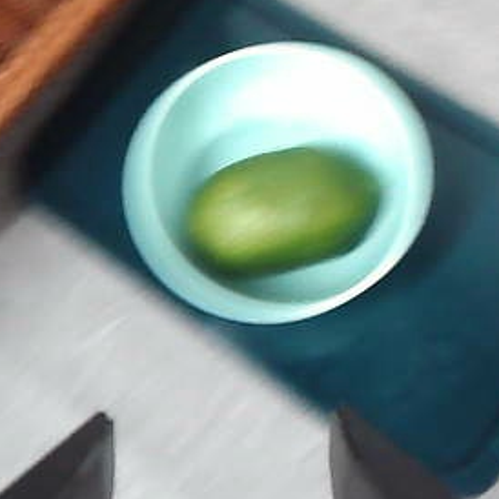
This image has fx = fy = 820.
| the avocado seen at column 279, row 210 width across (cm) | 5.0 |
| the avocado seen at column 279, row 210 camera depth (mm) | 335 |
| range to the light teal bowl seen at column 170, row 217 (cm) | 36.0 |
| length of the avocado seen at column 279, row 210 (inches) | 3.3 |
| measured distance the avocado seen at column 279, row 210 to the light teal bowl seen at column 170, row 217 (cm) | 5.2 |
